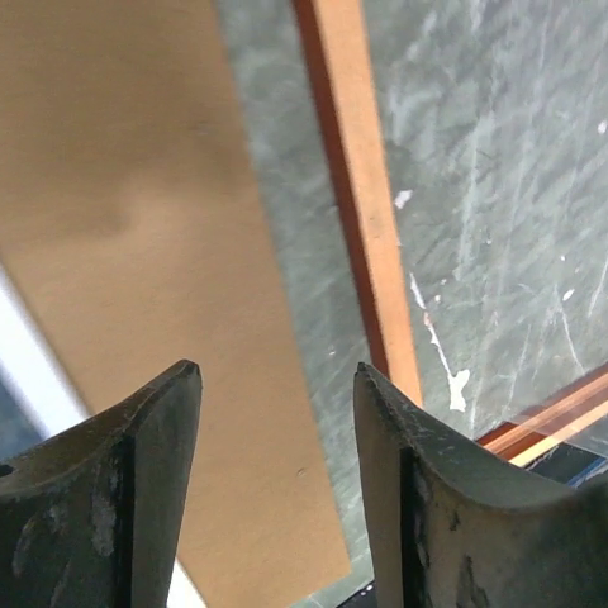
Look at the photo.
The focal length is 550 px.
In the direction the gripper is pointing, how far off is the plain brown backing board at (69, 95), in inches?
2.5 in

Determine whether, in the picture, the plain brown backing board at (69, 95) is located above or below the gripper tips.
above

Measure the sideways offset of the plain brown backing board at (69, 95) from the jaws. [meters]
0.059 m left

